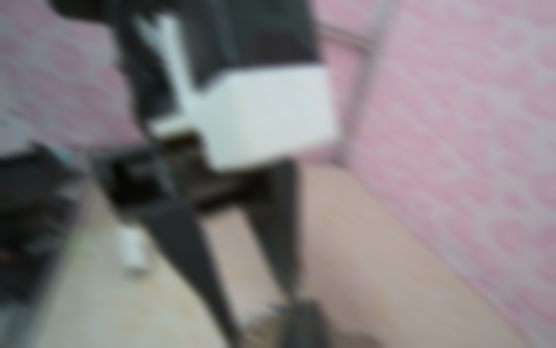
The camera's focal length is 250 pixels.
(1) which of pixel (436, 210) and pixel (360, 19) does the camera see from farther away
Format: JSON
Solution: {"value": "pixel (360, 19)"}
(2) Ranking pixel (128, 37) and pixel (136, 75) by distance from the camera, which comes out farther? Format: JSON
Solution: {"value": "pixel (136, 75)"}
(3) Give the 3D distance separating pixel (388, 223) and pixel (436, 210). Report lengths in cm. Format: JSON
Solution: {"value_cm": 12.3}
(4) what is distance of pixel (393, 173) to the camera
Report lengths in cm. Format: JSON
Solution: {"value_cm": 71.8}
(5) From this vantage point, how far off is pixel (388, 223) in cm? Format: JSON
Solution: {"value_cm": 62.6}
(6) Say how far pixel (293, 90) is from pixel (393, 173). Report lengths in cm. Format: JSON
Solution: {"value_cm": 74.5}
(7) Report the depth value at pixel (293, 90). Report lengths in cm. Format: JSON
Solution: {"value_cm": 6.1}
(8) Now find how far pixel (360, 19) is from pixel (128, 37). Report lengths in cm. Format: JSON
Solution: {"value_cm": 79.1}
